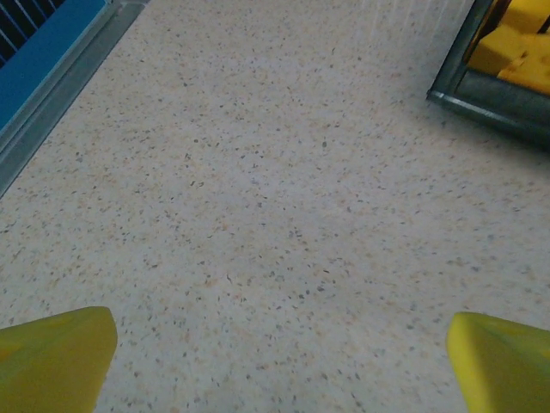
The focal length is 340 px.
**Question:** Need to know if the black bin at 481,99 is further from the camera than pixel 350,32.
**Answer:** nope

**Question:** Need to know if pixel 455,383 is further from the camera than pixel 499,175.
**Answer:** nope

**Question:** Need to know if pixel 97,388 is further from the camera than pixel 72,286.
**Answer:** nope

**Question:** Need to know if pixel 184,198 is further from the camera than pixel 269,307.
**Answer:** yep

